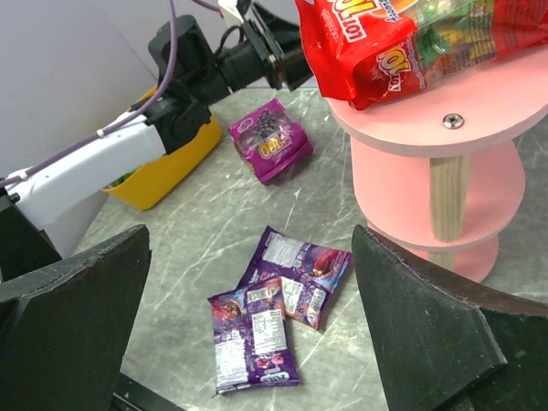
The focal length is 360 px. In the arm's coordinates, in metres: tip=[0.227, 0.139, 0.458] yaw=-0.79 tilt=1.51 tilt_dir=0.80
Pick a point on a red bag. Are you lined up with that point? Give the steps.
Red bag: pixel (402, 36)
Spot straight below the gripper: (384, 384)
Error right in the picture ~ 0.091 m
Error up in the picture ~ 0.150 m
Picture right, in the arm's axes = (cos(yaw), sin(yaw)) = (cos(-0.79), sin(-0.79)) = (0.704, -0.710)
Picture up, in the arm's axes = (-sin(yaw), cos(yaw)) = (0.710, 0.704)
Move = error right * picture right + error up * picture up = 0.091 * (0.704, -0.710) + 0.150 * (0.710, 0.704) = (0.171, 0.041) m
New position = tip + move = (0.227, 0.139) + (0.171, 0.041) = (0.398, 0.180) m
Distance to move = sqrt(0.171**2 + 0.041**2) = 0.176 m
Lined up (within 0.02 m)? 0.176 >= 0.02, so no
